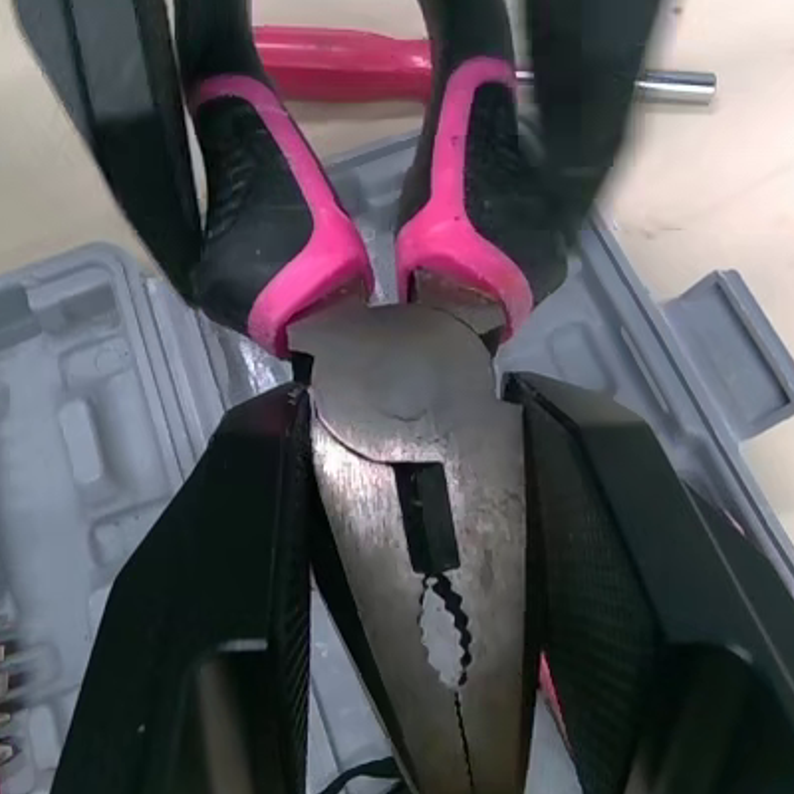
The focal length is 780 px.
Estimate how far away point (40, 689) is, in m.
0.20
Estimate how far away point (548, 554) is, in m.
0.08
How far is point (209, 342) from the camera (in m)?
0.23
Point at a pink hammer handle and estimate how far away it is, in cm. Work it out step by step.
Location: (338, 66)
Endpoints: (340, 103), (345, 29)
Apparent size = sqrt((345 - 340)**2 + (103 - 29)**2) = 74 px
Real size ~ 2.4 cm
Depth = focal length * real size / apparent size = 780 * 2.4 / 74 = 25.3 cm
